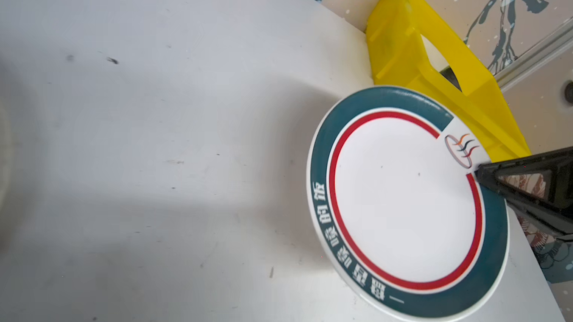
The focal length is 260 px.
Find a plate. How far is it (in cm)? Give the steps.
Location: (410, 226)
Opposite edges: (364, 89), (448, 321)
Size in pixels = √((448 − 364)² + (321 − 89)²) = 247 px
Physical size ≈ 17.6 cm
Distance from the camera = focal length × physical size ÷ size in pixels = 260 × 17.6 ÷ 247 = 18.5 cm
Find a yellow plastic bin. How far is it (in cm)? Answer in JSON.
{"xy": [402, 18], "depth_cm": 39.2}
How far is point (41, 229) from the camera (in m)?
0.14
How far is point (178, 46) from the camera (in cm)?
23.3
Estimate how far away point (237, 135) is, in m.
0.23
